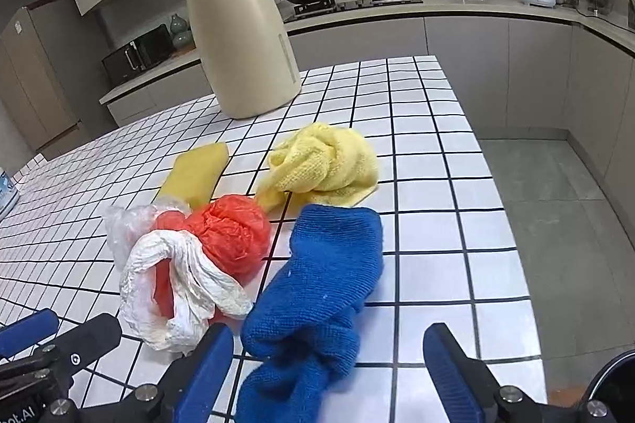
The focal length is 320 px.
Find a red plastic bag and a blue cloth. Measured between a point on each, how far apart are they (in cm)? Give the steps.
Red plastic bag: pixel (234, 230), depth ≈ 21.2 cm
Blue cloth: pixel (298, 325), depth ≈ 13.9 cm
Difference in the image plane ≈ 6.7 cm
Depth difference = 21.2 − 13.9 = 7.3 cm
Distance = √(difference in the image plane² + depth difference²) = √(6.7² + 7.3²) = 9.9 cm
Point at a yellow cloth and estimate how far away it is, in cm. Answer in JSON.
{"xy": [192, 178], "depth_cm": 29.8}
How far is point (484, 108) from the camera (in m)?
1.512
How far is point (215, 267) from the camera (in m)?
0.192
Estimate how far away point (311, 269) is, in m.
0.159
